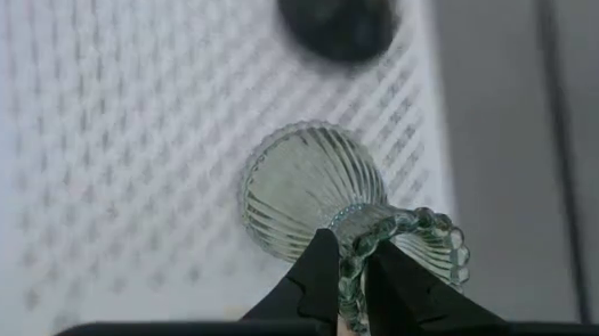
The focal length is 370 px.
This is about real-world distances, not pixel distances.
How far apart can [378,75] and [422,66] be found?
31 millimetres

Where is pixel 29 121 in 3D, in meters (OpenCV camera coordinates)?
(-0.114, -0.020, 0.161)

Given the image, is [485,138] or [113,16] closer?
[113,16]

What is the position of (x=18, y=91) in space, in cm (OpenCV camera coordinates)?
(-11.8, -3.2, 16.2)

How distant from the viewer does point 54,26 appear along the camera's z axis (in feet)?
0.55

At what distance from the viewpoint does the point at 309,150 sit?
14.5 centimetres

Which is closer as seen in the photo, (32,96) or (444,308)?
(444,308)

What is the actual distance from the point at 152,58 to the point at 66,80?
3.7 cm

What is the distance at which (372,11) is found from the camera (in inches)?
7.65

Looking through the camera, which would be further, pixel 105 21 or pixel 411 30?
pixel 411 30

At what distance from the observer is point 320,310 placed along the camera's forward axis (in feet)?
0.20

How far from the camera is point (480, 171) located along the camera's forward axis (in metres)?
0.27

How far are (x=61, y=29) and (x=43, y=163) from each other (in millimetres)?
60

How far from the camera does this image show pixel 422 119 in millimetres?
216

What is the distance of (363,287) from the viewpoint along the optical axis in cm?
8.8

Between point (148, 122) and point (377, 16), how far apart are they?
0.13m

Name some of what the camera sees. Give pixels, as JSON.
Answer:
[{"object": "grey-green ribbed glass holder", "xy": [309, 199]}]

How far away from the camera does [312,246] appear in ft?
0.29
